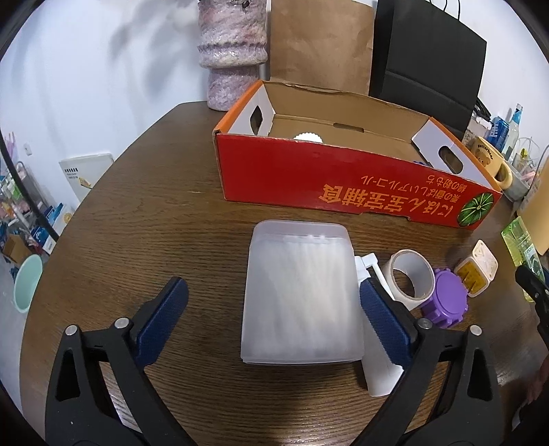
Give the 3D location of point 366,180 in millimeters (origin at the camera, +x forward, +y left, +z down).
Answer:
(158, -76, -30)

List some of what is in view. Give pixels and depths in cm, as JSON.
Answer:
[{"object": "frosted case", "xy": [299, 295], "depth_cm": 10.1}, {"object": "counter", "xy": [172, 206], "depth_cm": 18.9}]

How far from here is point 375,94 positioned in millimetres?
322

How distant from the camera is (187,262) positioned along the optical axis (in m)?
0.15

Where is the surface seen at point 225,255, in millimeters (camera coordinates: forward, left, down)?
(157, 36, 29)

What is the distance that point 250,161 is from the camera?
0.518 feet

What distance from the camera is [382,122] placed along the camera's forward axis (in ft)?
1.04

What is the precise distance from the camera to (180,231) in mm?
170

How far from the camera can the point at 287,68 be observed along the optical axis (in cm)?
33.8

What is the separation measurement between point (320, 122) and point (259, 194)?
0.23m

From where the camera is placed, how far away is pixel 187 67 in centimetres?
37.5

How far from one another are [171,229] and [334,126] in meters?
0.31

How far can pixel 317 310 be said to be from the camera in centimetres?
9.6

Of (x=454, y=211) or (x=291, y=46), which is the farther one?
(x=291, y=46)

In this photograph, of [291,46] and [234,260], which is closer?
[234,260]

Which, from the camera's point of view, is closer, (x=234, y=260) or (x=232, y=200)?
(x=234, y=260)

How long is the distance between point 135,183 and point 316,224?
21.5cm

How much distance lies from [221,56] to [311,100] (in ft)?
0.56
